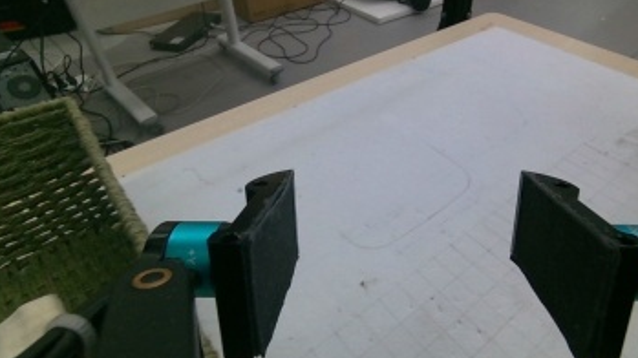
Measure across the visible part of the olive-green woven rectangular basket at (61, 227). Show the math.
Physical span ≈ 14.1 cm
Opposite edges: (63, 99), (63, 300)
Apparent span = 300 - 99 = 201 px
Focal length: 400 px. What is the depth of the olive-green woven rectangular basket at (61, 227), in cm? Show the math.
Distance from the camera = focal length × physical span / apparent span = 400 × 14.1 / 201 = 28.1 cm
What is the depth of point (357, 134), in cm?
44.1
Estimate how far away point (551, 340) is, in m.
0.27
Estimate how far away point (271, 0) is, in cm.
228.6
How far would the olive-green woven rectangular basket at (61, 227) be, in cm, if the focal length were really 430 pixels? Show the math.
Distance from the camera = focal length × physical span / apparent span = 430 × 14.1 / 201 = 30.2 cm
